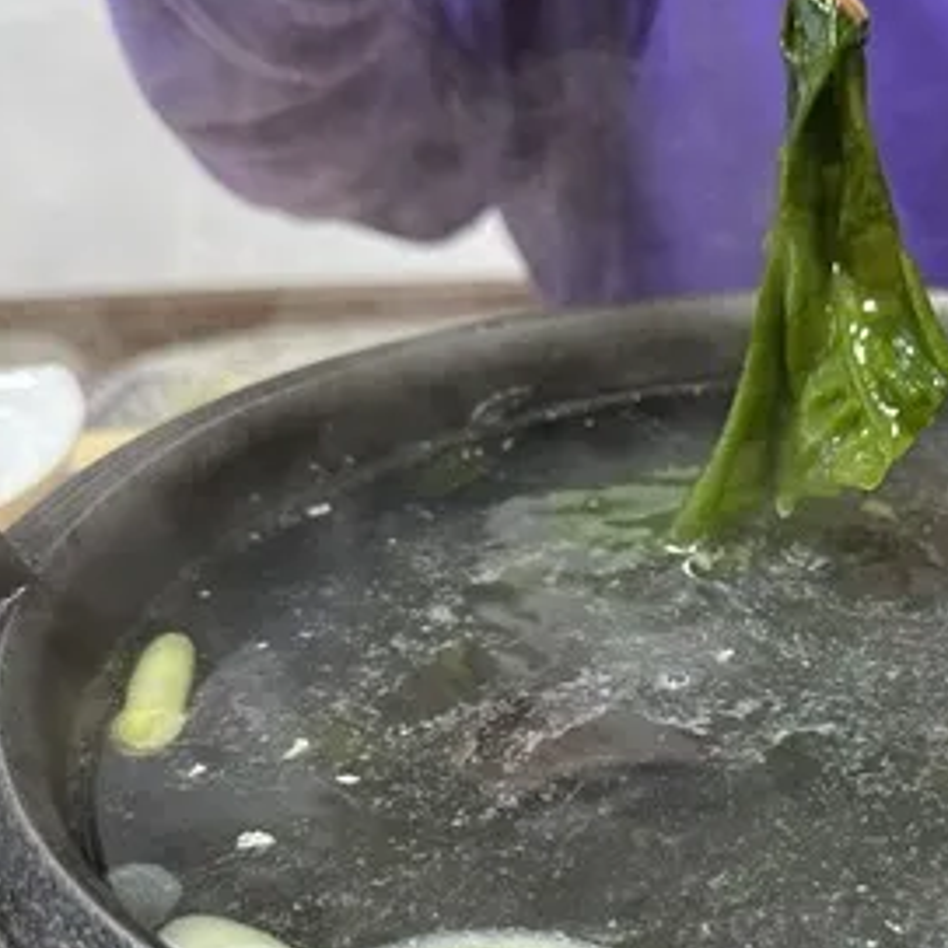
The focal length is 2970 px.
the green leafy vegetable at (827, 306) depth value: 0.57 m.
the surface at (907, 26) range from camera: 0.75 m.
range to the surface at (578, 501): 0.59 m.
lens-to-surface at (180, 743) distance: 0.52 m.
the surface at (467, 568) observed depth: 0.57 m.
